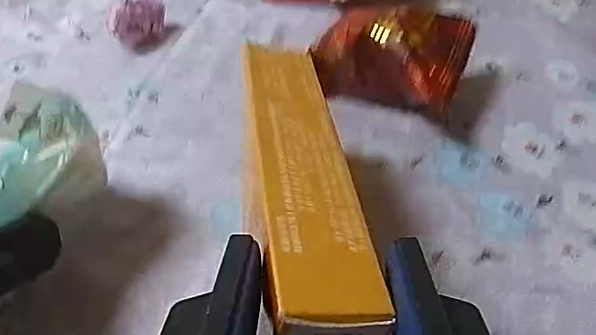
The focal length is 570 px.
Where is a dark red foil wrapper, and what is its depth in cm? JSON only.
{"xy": [402, 57], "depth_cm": 20.4}
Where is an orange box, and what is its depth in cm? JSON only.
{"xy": [330, 312], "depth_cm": 9.4}
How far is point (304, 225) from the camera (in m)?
0.11
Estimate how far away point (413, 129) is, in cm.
21.5
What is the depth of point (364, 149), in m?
0.21
